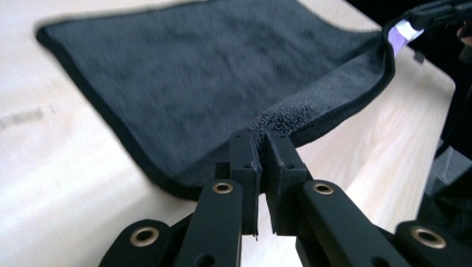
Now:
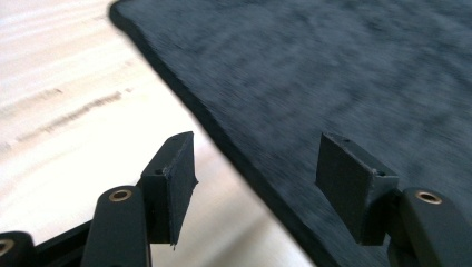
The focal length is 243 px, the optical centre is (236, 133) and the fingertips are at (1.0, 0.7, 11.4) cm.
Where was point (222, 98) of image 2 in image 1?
[143, 119]
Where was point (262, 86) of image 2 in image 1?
[180, 109]
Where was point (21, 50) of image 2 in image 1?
out of view
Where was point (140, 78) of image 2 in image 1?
[64, 97]
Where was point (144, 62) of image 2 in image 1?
[69, 83]
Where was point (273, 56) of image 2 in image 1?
[193, 86]
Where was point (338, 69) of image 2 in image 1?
[247, 99]
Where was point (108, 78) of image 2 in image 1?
[32, 95]
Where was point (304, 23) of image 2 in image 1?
[223, 61]
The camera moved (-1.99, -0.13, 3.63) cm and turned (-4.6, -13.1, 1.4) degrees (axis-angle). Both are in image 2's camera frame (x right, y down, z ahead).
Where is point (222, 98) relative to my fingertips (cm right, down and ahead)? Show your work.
Same point in image 1: (143, 119)
Lens distortion: small
Corrected for the turn = (143, 119) rotated by (4.6, 13.1, -1.4) degrees = (202, 102)
Shift in x = 202 - 222 = -20 px
Pixels from centre = 202 - 236 = -34 px
Depth = (focal length * move right - pixels from centre * move ahead) / shift = (243 * (-1.99) - (-34) * 3.63) / (-20) = (-483.57 - (-123.42)) / (-20) = -360.15 / (-20) = 18.0 cm
Right of the camera = (x - centre x) * depth / focal length = (222 - 236) * 18.0 / 243 = -1.0 cm
Down from the camera = (y - centre y) * depth / focal length = (98 - 133) * 18.0 / 243 = -2.6 cm
Offset = (right, down, depth) - fingertips = (-1.0, -2.6, 18.0) - (1.0, 0.7, 11.4) = (-2.0, -3.3, 6.6) cm
Between the fingers? no
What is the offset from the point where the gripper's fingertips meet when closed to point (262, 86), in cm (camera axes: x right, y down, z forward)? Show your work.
Same point in image 1: (180, 109)
Lens distortion: small
Corrected for the turn = (180, 109) rotated by (4.6, 13.1, -1.4) degrees = (235, 91)
Shift in x = 235 - 262 = -27 px
Pixels from centre = 235 - 236 = -1 px
Depth = (focal length * move right - pixels from centre * move ahead) / shift = (243 * (-1.99) - (-1) * 3.63) / (-27) = (-483.57 - (-3.63)) / (-27) = -479.94 / (-27) = 17.8 cm
Right of the camera = (x - centre x) * depth / focal length = (262 - 236) * 17.8 / 243 = 1.9 cm
Down from the camera = (y - centre y) * depth / focal length = (86 - 133) * 17.8 / 243 = -3.4 cm
Offset = (right, down, depth) - fingertips = (1.9, -3.4, 17.8) - (1.0, 0.7, 11.4) = (0.9, -4.1, 6.4) cm
Between the fingers? no
